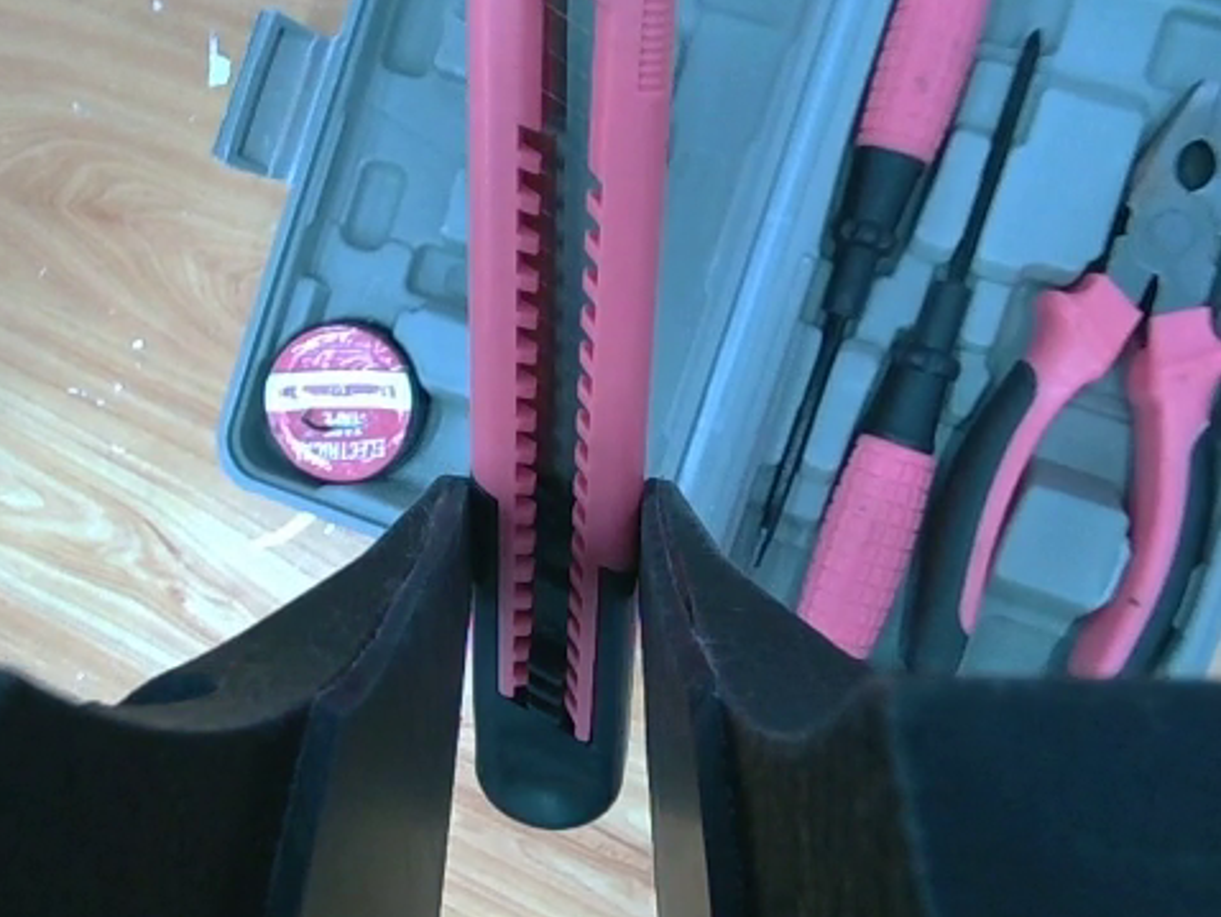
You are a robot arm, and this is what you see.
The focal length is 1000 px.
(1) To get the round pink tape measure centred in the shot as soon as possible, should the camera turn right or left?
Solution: Left
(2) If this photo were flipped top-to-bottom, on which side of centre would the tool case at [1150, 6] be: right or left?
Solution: Right
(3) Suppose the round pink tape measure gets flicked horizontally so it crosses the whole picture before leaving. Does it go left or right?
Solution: Right
